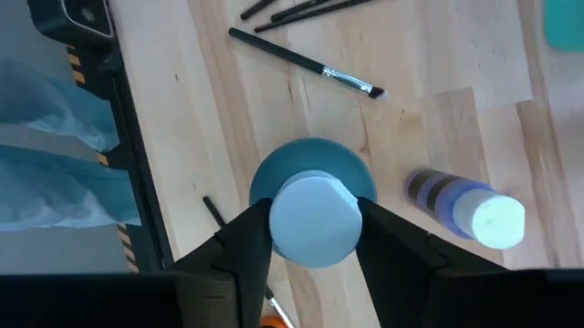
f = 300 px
Query: In the camera view, which horizontal direction from the purple bottle at (465, 209) is the gripper in?
Result: Left.
Query: do the fingertips undershoot the purple bottle at (465, 209) when the gripper goes 2 inches forward? Write 1 for yes and 0 for no.
Result: 0
Query: Compared with the blue bottle at (313, 214), is the purple bottle at (465, 209) on the right or the left in the picture?
Result: Right.
